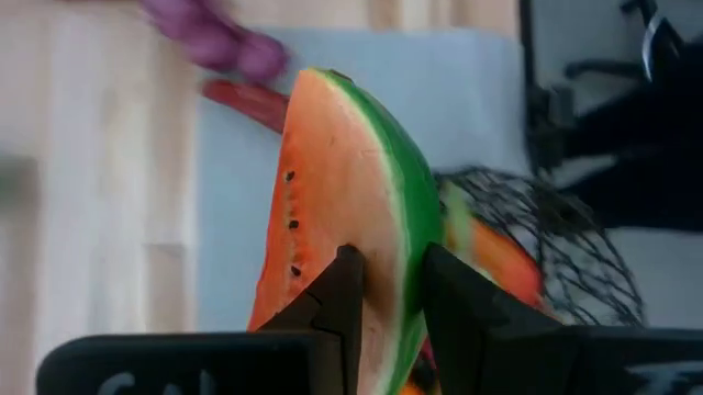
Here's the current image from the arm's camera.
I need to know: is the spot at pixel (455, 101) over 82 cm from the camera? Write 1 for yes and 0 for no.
0
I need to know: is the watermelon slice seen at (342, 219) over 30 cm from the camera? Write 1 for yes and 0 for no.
0
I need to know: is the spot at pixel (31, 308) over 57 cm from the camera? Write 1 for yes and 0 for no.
0
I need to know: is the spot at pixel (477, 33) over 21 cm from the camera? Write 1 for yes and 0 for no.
1
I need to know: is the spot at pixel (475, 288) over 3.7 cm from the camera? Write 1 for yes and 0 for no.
1
